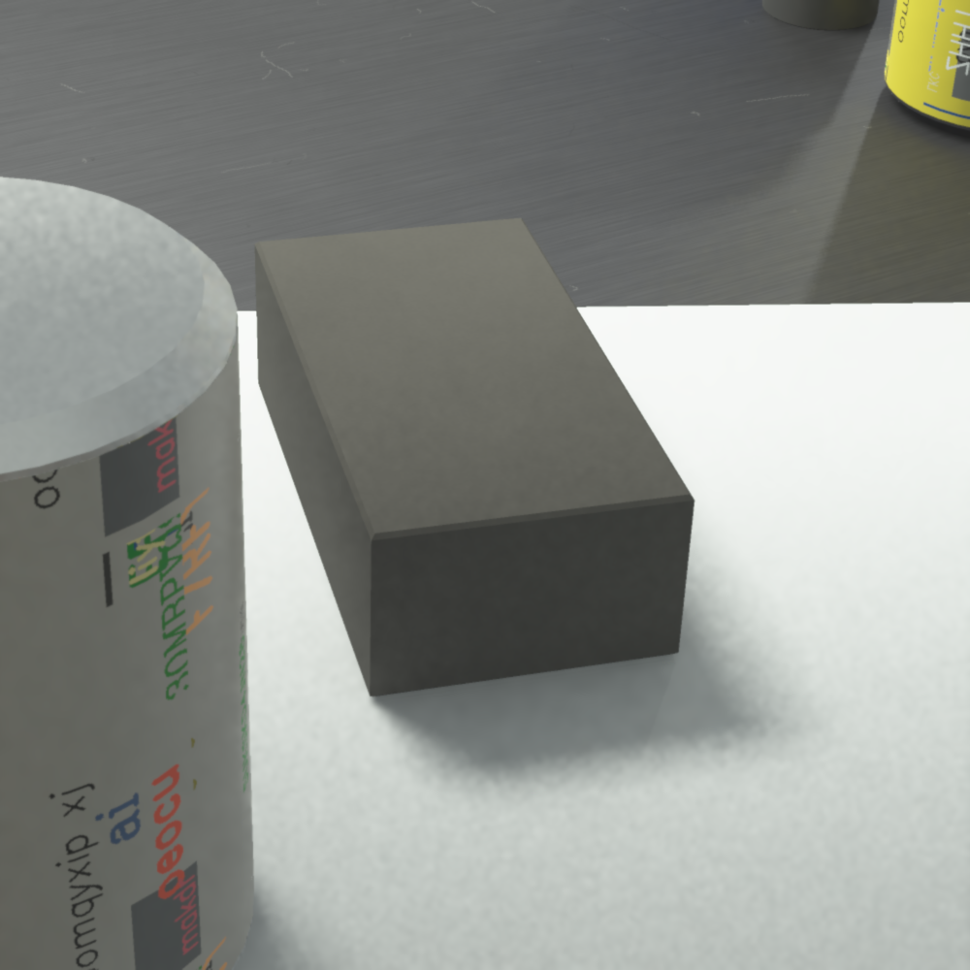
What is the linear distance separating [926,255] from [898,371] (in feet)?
0.279

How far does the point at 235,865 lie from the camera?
320mm

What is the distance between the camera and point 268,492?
17.37 inches

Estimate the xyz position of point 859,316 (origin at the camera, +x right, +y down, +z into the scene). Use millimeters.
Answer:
(85, -38, 509)

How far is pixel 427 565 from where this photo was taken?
376mm

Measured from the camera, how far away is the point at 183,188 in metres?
0.580

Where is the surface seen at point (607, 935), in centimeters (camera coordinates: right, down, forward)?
(1.9, 6.9, 34.4)

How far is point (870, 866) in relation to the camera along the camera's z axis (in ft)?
1.177

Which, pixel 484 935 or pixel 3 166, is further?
pixel 3 166

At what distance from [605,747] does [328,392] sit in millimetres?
83

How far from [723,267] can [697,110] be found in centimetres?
9.4

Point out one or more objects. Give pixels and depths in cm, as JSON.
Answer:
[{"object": "box", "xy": [467, 457], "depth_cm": 39.1}]

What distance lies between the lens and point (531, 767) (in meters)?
0.376

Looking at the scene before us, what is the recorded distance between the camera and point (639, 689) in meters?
0.394

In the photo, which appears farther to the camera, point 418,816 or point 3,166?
point 3,166

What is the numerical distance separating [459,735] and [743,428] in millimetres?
117

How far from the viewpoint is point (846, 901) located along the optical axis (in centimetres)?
35.2

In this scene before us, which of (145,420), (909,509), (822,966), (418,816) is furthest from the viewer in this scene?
(909,509)
